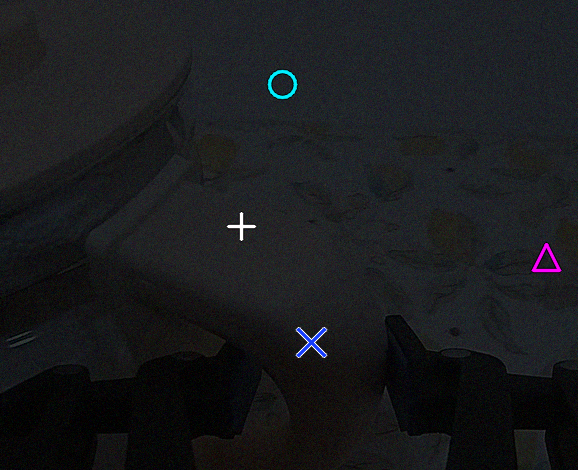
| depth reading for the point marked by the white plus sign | 109 millimeters |
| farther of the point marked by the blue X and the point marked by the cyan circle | the point marked by the cyan circle |
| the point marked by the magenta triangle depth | 315 millimeters |
